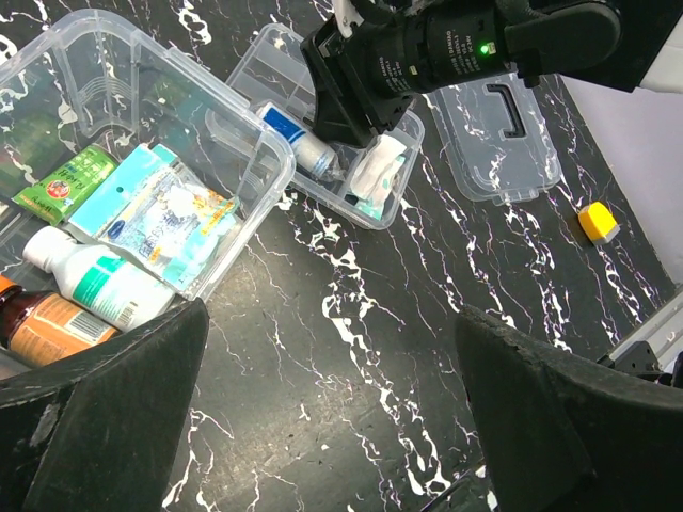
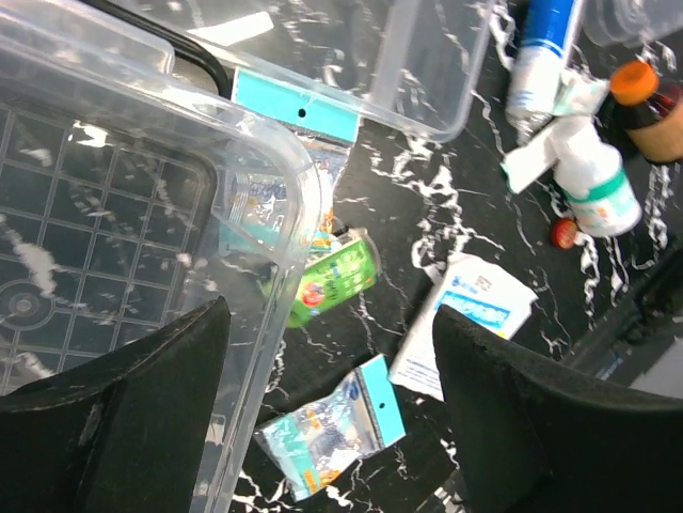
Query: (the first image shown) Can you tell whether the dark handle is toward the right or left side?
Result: Right
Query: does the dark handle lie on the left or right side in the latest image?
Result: Left
